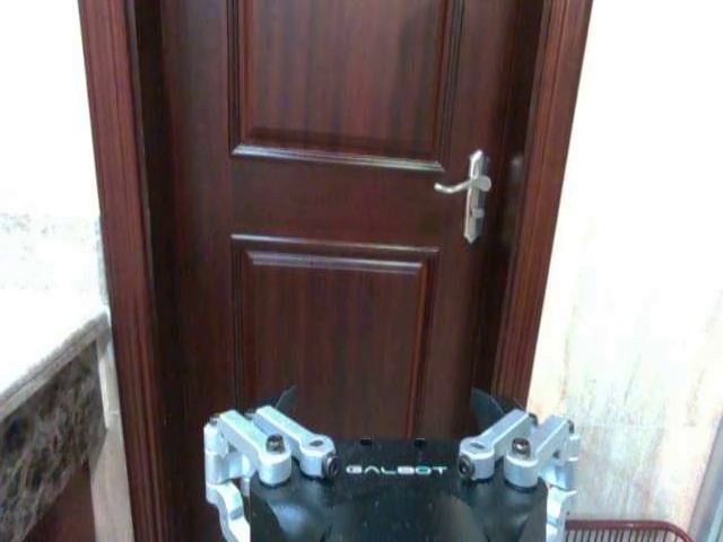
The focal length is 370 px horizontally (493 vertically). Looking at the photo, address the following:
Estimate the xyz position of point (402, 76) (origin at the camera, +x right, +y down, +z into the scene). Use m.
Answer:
(0.074, -0.298, 0.733)

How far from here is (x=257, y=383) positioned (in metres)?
0.858

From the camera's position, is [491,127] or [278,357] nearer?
[491,127]

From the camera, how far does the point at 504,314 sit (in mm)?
747

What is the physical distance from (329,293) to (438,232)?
26.2 centimetres

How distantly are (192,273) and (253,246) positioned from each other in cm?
13.9

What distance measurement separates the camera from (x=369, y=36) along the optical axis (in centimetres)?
71.3

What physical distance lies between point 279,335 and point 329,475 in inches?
28.84

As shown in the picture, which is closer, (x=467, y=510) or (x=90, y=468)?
(x=467, y=510)

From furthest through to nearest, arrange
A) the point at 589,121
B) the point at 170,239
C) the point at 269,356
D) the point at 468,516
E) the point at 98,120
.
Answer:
the point at 269,356, the point at 170,239, the point at 589,121, the point at 98,120, the point at 468,516

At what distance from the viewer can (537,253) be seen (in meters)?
0.703

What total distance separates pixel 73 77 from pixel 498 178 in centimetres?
79.0

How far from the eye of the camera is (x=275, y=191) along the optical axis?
2.505 ft

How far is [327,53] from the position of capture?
71.5 cm

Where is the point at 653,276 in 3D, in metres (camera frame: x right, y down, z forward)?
(0.597, 0.002, 0.758)

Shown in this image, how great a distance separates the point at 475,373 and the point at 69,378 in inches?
31.33

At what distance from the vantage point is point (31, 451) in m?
0.548

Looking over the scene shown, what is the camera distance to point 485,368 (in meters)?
0.814

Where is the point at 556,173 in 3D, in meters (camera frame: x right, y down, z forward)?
(0.351, -0.141, 0.675)

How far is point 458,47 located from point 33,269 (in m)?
0.846

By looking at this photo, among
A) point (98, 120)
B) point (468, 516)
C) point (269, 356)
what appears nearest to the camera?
point (468, 516)

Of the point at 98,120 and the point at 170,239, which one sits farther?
the point at 170,239

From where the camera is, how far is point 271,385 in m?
0.860
